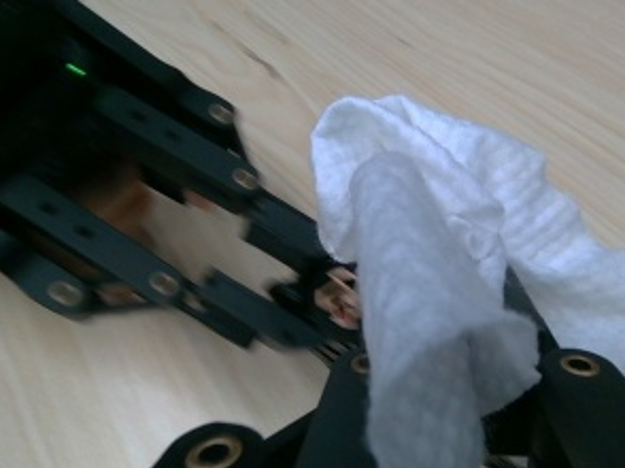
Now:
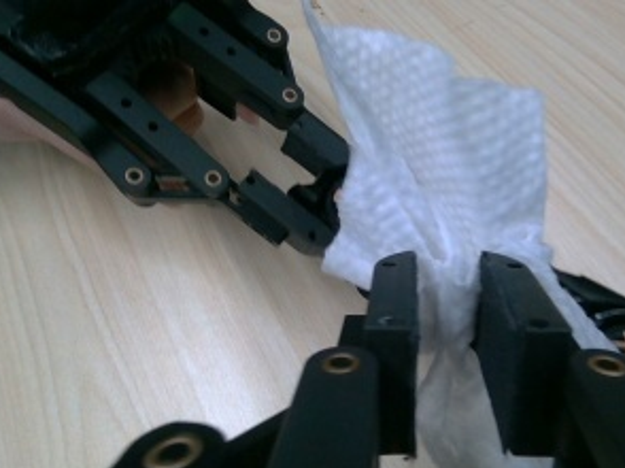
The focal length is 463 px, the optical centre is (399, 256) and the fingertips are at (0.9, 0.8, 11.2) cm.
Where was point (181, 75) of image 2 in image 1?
[121, 163]
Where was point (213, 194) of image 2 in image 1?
[164, 301]
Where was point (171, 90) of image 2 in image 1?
[111, 181]
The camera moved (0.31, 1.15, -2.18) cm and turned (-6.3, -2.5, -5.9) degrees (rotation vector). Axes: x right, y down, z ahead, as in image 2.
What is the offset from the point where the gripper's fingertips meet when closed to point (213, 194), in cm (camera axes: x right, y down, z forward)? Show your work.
Match in image 1: (164, 301)
Lens distortion: small
Without the rotation = (164, 301) rotated by (6.3, 2.5, 5.9) degrees = (189, 227)
Parallax in y = 227 - 194 = 33 px
Pixels from centre = 227 - 256 = -29 px
Depth = (focal length · move down - pixels from centre · move ahead) / parallax = (463 · 1.15 - (-29) · (-2.18)) / 33 = (532.45 - 63.22) / 33 = 469.23 / 33 = 14.2 cm
Right of the camera = (x - centre x) · depth / focal length = (213 - 399) · 14.2 / 463 = -5.7 cm
Down from the camera = (y - centre y) · depth / focal length = (194 - 256) · 14.2 / 463 = -1.9 cm
Offset = (right, down, depth) - fingertips = (-5.7, -1.9, 14.2) - (0.9, 0.8, 11.2) = (-6.6, -2.7, 3.0) cm
Is that point where the fingertips would close? no
